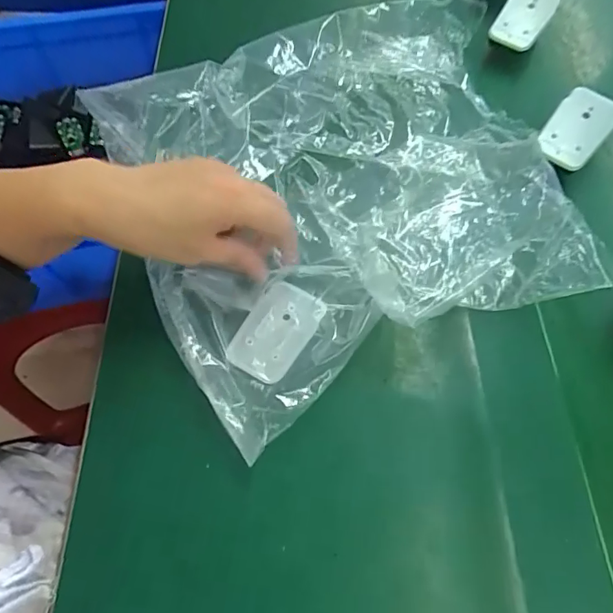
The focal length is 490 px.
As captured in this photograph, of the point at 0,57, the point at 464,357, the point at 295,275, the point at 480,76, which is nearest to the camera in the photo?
the point at 464,357

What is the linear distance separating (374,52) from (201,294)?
0.255 meters

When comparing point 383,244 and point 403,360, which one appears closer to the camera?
point 403,360

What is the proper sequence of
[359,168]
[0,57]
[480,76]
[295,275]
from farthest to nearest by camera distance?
[0,57] → [480,76] → [359,168] → [295,275]

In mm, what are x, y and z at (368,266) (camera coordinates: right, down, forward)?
(45, -29, 353)

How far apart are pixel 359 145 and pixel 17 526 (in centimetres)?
36.1

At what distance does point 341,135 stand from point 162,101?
14.5 cm

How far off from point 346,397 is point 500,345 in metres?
0.110

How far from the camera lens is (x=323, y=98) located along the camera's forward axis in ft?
1.356

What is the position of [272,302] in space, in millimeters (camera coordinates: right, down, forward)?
(-23, -2, 332)

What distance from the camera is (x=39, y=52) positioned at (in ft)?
2.114

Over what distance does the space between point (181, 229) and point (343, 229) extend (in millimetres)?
134

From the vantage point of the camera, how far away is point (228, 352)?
315 millimetres

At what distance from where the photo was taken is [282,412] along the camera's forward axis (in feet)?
0.937

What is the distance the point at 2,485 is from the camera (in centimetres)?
33.4

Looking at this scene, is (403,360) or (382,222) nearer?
(403,360)

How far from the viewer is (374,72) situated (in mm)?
411

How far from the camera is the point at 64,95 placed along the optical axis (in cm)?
67.8

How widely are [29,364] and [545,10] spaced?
111.1 cm

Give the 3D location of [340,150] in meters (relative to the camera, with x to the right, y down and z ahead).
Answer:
(0.028, -0.128, 0.396)

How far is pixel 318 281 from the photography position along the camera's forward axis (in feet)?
1.120

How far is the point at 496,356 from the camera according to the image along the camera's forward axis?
12.97 inches
